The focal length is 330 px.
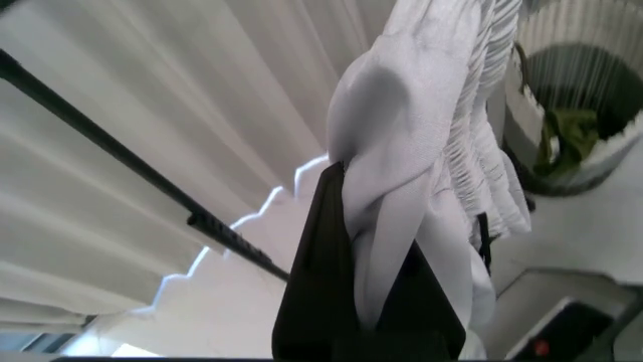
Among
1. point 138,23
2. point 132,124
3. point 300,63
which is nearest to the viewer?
point 138,23

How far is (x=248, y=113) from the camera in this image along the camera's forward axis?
1.196 meters

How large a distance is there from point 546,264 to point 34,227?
161.2 centimetres

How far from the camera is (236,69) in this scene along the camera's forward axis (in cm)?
108.1

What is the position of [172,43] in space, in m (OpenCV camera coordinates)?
(-0.424, -0.402, 0.929)

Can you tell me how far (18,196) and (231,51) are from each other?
2.487 feet

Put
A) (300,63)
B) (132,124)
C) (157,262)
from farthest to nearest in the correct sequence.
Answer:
1. (157,262)
2. (300,63)
3. (132,124)

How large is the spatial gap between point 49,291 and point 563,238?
1.790 metres

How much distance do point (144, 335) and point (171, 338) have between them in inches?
5.82

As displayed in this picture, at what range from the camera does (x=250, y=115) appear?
1.208 meters

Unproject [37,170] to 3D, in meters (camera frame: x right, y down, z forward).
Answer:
(-0.818, -0.038, 0.933)

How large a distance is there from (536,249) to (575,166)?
0.409 m

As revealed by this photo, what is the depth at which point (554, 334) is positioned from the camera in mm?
691

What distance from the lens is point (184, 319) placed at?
1.352 m

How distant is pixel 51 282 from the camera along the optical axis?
115.0 centimetres

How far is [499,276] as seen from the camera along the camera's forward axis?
100.9 centimetres

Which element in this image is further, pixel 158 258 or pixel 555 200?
pixel 158 258

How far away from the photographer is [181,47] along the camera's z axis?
0.950m

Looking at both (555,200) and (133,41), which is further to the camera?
(555,200)

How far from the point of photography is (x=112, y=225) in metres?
1.165

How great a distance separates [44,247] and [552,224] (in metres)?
1.673

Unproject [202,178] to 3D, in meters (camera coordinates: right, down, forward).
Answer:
(-0.452, -0.019, 1.256)

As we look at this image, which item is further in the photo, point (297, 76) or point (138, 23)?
point (297, 76)
